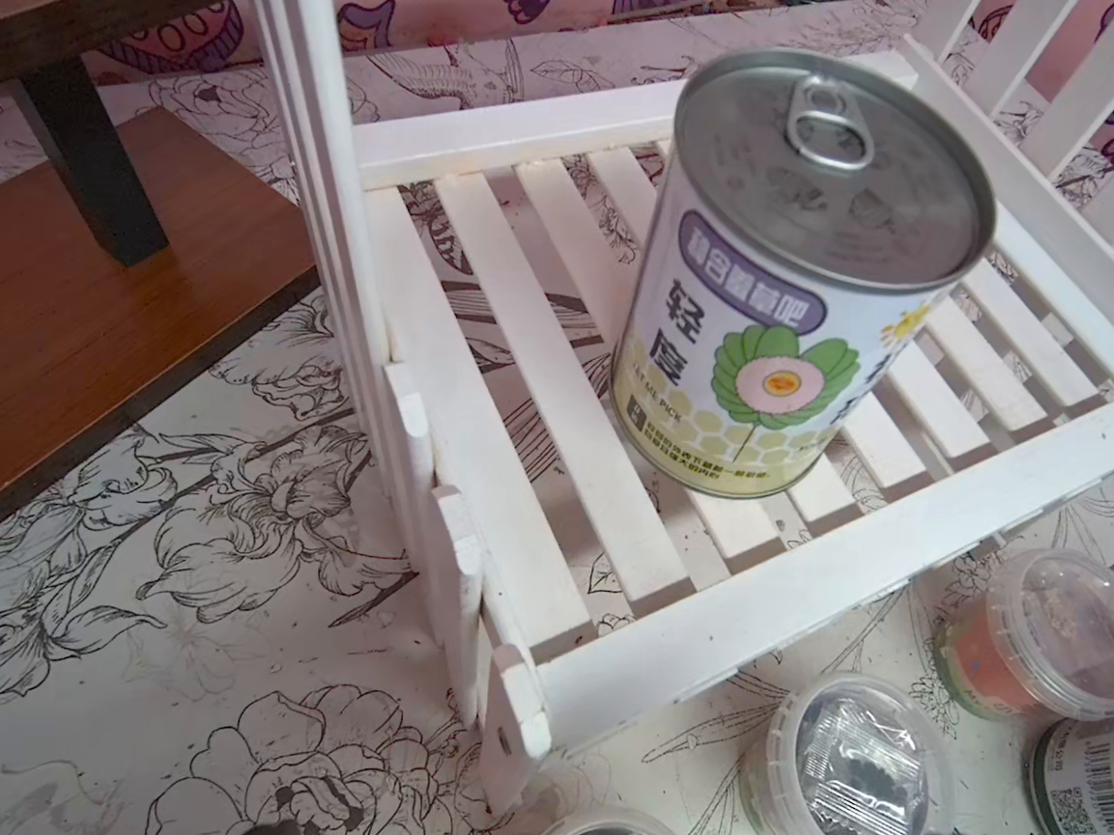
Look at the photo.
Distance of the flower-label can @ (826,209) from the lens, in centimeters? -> Around 13.8 centimeters
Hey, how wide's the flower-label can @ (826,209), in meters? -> Around 0.063 meters
